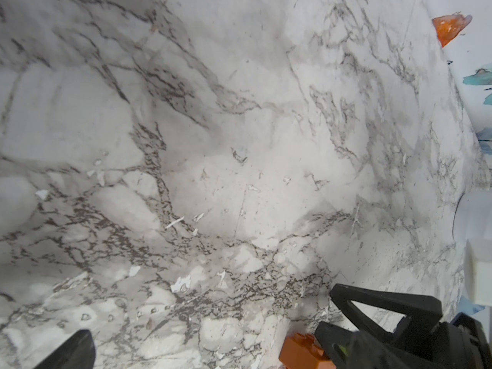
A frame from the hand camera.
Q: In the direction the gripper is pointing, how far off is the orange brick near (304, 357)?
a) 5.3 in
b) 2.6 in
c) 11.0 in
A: b
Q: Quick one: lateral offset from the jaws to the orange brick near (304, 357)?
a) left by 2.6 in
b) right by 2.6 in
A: b
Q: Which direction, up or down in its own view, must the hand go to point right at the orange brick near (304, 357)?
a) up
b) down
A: b
